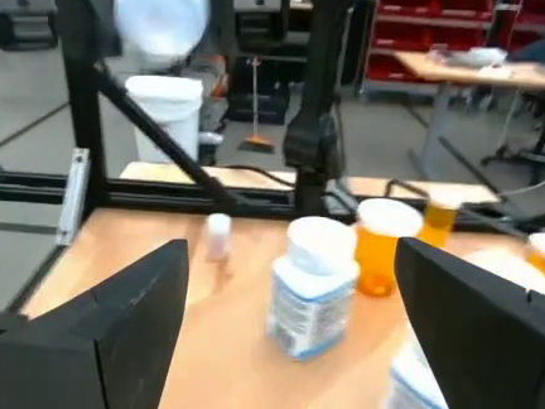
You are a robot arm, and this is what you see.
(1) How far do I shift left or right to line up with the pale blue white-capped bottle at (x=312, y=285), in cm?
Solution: 2.4 to the right
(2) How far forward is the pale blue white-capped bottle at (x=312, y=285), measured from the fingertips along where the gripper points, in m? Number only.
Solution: 0.103
